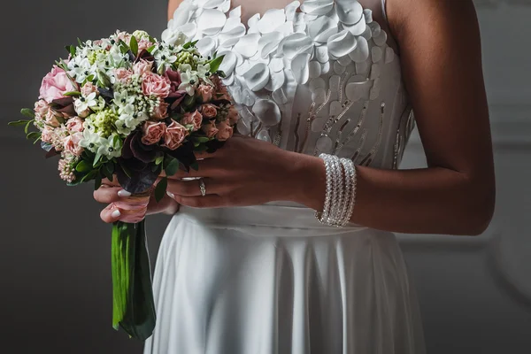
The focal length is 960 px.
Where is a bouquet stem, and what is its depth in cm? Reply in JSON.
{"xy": [132, 280], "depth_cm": 102.2}
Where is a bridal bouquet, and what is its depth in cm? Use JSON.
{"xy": [132, 137], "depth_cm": 90.6}
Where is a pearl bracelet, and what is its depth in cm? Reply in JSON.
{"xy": [338, 191], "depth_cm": 100.4}
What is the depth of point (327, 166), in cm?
100.4
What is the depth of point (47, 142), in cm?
96.7
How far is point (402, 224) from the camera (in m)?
1.031
